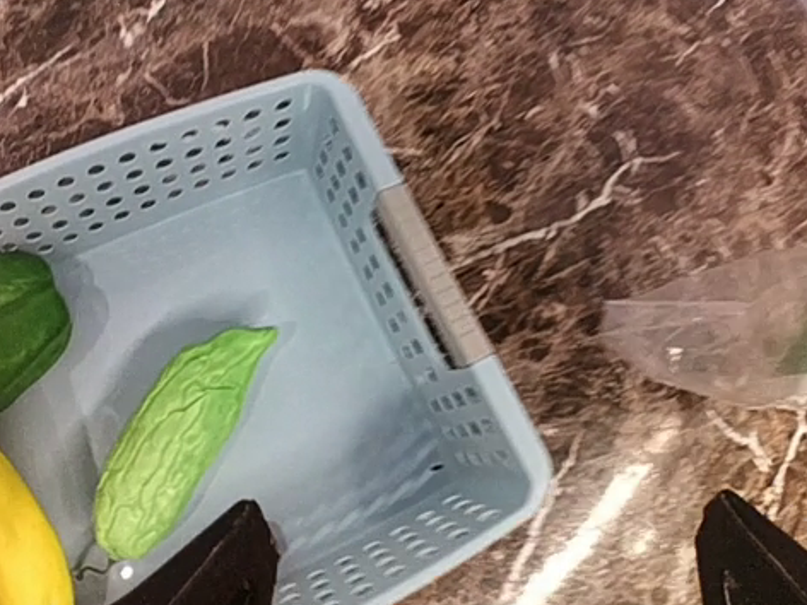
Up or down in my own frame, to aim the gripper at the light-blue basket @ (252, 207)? Move down.
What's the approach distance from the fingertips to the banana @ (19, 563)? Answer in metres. 0.025 metres or so.
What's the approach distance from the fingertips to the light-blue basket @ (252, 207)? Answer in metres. 0.213 metres or so.
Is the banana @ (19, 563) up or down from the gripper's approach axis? Go down.
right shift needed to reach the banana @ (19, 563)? No
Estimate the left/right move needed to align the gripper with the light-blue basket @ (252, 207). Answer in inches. Just about 4.8 inches to the left.
